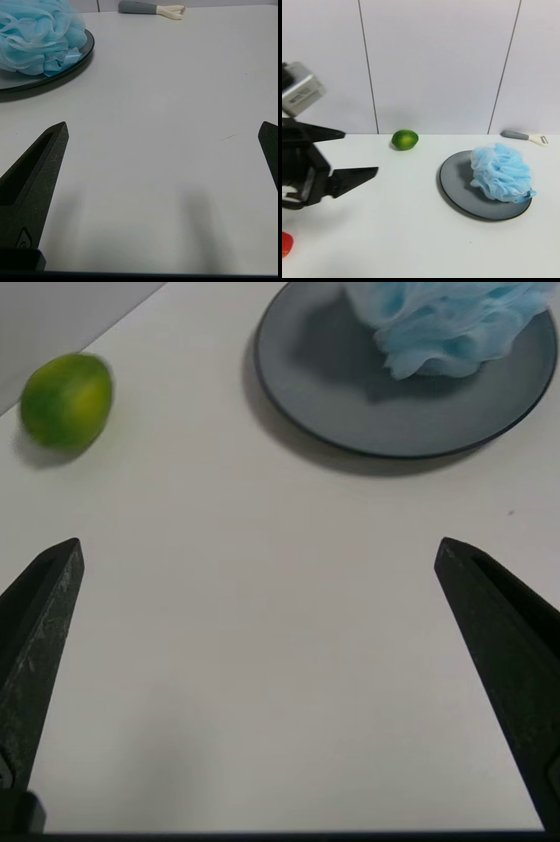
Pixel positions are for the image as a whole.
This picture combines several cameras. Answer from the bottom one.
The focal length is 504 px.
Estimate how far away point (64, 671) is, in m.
0.352
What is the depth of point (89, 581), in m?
0.377
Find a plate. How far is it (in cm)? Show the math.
Position in the image: (343, 399)
Edge pixels: (251, 355), (543, 395)
Size in the image = sqrt((543 - 251)^2 + (395 - 355)^2) = 295 px
True size ≈ 22.0 cm
Distance from the camera = focal length * true size / size in the image = 504 * 22.0 / 295 = 37.6 cm
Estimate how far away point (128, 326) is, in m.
0.484
